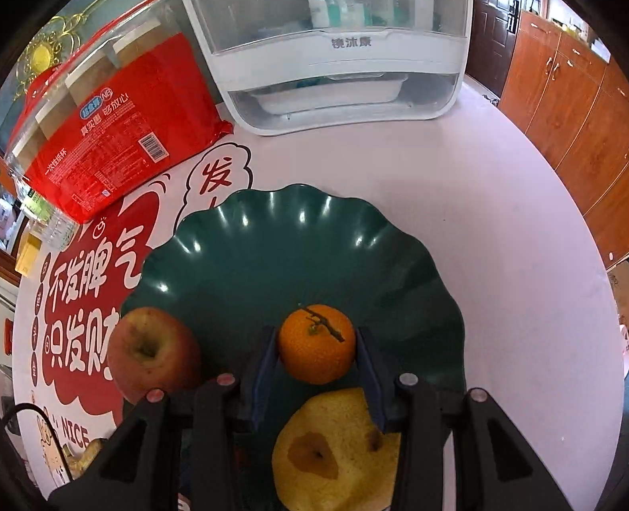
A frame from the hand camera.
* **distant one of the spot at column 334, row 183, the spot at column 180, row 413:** the spot at column 334, row 183
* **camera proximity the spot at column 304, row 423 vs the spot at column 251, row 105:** the spot at column 304, row 423
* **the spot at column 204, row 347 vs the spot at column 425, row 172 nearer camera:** the spot at column 204, row 347
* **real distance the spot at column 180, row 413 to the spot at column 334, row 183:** 19.3 cm
